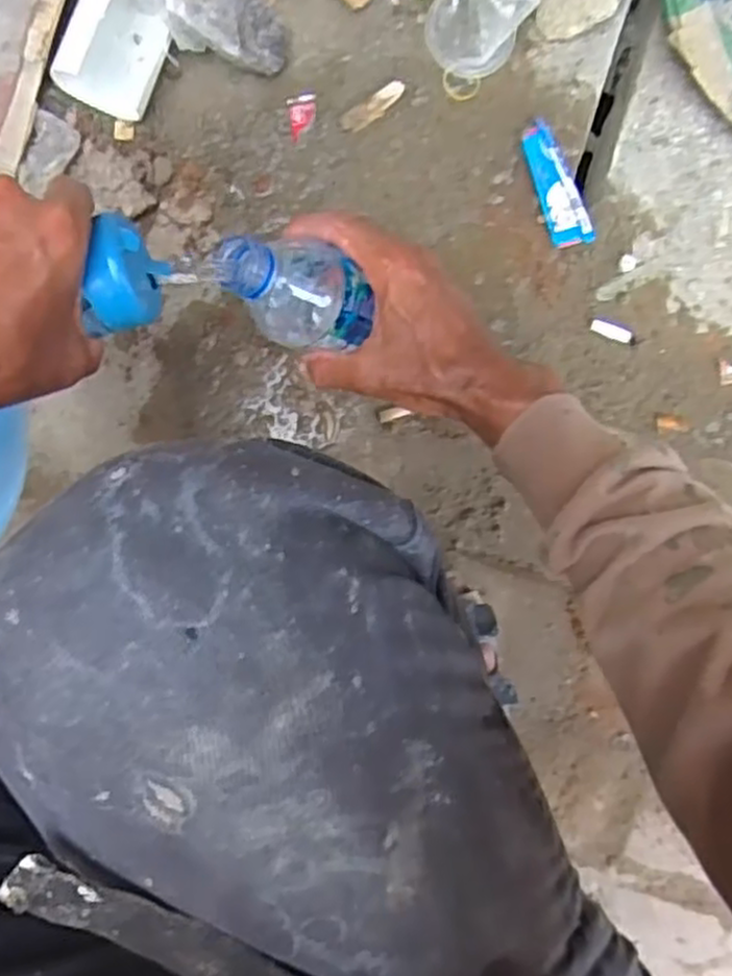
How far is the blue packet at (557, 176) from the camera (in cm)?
64.0
